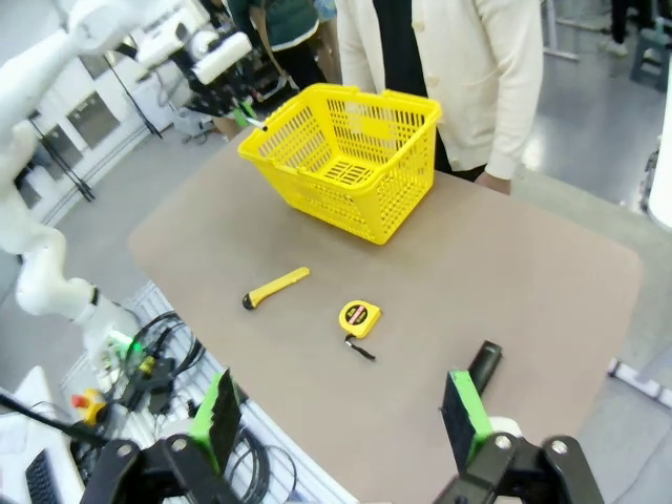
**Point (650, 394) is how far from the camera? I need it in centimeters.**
100.3 centimeters.

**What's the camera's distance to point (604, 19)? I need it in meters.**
2.807 meters.

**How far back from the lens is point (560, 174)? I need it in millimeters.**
1820 millimeters.

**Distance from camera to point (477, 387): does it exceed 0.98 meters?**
No.

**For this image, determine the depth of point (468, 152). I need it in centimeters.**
84.4 centimeters.

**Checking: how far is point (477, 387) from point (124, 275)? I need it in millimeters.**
2671 millimeters.

